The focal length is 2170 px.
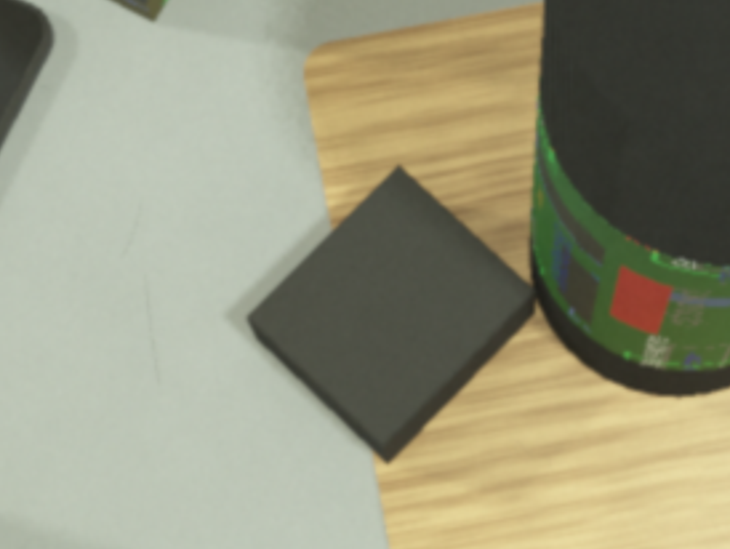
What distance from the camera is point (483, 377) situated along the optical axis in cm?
64.6

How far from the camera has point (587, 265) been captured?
54.2 cm

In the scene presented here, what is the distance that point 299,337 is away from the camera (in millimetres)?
620

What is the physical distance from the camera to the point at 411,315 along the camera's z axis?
620 millimetres

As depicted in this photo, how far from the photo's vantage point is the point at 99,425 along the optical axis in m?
0.652

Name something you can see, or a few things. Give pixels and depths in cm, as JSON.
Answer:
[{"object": "box", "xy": [392, 313], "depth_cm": 62.0}]
